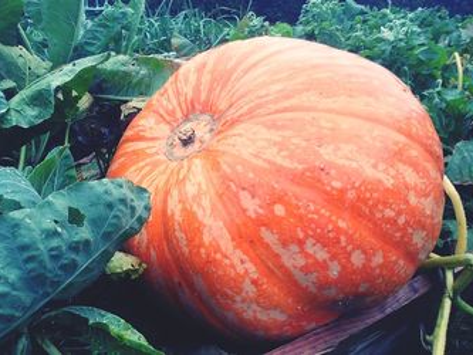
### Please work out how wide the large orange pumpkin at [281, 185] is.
46.5 centimetres

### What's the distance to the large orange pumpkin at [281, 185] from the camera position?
127.5 centimetres

